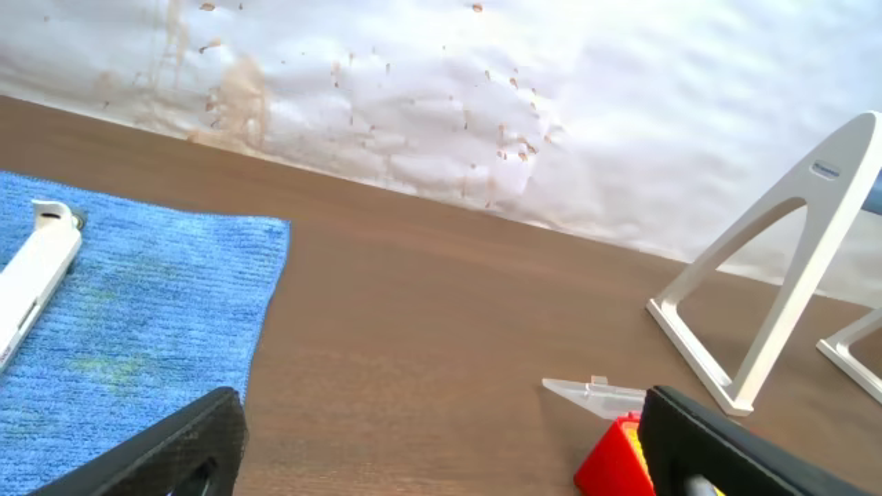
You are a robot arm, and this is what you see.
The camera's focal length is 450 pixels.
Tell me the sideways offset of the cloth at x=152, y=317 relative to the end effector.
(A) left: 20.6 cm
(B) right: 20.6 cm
(A)
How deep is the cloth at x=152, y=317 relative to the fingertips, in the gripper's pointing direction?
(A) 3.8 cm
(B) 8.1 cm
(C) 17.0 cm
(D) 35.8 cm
(C)
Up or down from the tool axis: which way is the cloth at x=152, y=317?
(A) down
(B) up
(A)
